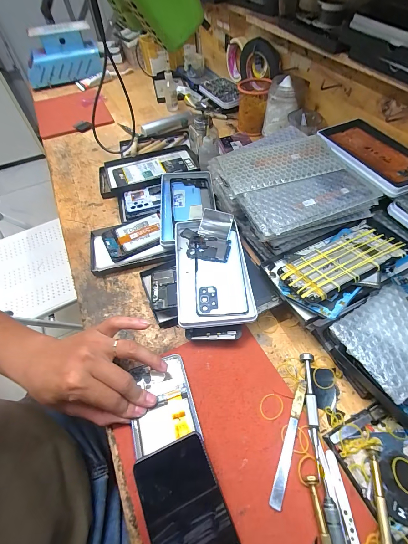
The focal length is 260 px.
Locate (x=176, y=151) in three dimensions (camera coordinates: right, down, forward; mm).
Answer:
(-62, -270, 583)

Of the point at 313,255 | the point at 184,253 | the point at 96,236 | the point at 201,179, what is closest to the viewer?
the point at 313,255

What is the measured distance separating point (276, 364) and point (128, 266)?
0.270 meters

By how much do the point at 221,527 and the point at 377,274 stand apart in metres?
0.836

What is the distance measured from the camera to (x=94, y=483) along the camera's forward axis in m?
0.394

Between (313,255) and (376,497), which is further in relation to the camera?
(313,255)

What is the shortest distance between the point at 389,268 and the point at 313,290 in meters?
0.100

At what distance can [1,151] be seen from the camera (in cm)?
163.6

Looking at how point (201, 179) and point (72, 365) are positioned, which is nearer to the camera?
point (72, 365)

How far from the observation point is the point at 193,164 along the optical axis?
1.880ft

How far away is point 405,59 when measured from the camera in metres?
0.315

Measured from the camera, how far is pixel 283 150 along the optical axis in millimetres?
399

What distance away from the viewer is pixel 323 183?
1.204 feet

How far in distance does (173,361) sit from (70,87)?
2.916 feet

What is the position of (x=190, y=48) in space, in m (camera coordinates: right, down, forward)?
(-0.045, -0.723, 0.841)

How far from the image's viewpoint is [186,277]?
1.258 ft

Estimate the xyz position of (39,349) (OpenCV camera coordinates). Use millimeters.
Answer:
(-187, 88, 296)

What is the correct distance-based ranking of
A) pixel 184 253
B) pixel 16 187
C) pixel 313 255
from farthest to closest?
pixel 16 187
pixel 184 253
pixel 313 255

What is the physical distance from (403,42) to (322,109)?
245 mm

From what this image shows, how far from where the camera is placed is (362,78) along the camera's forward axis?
441mm

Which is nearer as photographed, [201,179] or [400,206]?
[400,206]

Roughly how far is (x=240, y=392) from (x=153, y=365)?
0.111 m

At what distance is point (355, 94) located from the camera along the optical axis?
1.517ft
